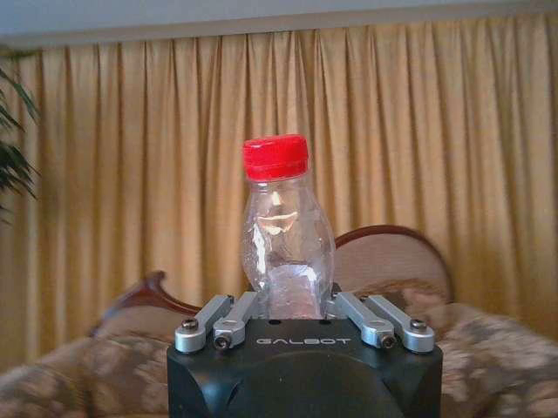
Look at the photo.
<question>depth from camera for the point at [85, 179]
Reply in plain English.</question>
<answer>From the viewpoint of this photo, the point at [85, 179] is 2.23 m away.</answer>
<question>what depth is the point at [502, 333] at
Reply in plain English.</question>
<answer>The point at [502, 333] appears at a camera distance of 1.10 m.</answer>
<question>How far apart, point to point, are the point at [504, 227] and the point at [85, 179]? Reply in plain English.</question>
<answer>The direct distance between the point at [504, 227] and the point at [85, 179] works out to 2.64 m.</answer>
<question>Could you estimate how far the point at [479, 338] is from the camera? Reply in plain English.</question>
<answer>The distance between the lens and the point at [479, 338] is 1.12 m.</answer>
